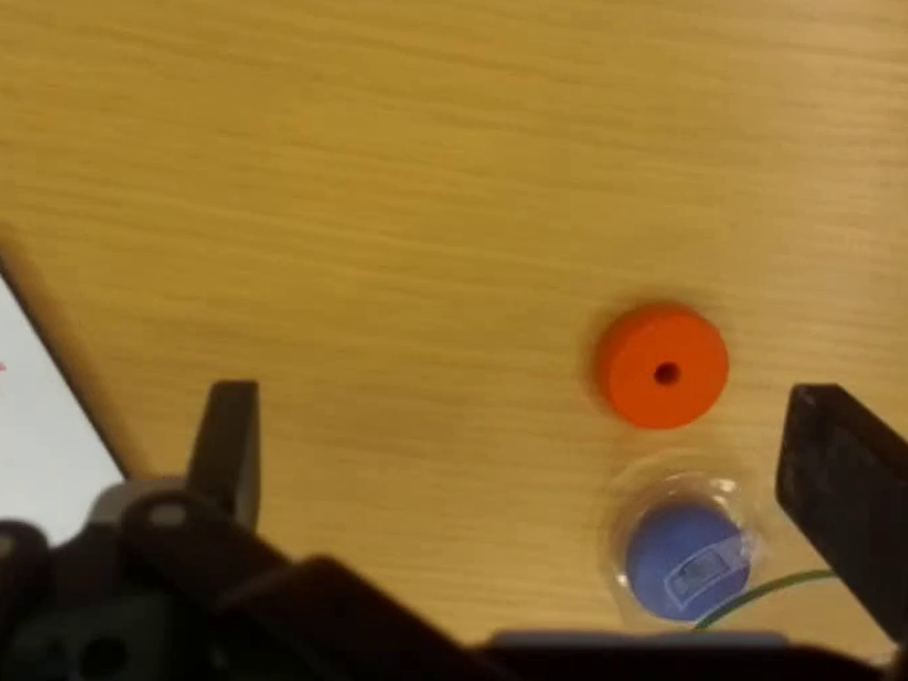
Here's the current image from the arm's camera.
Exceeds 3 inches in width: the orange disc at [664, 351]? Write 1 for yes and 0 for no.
0
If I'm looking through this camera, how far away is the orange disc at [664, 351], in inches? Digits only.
11.0
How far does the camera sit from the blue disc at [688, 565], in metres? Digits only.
0.300
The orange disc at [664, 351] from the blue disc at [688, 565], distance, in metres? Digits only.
0.072
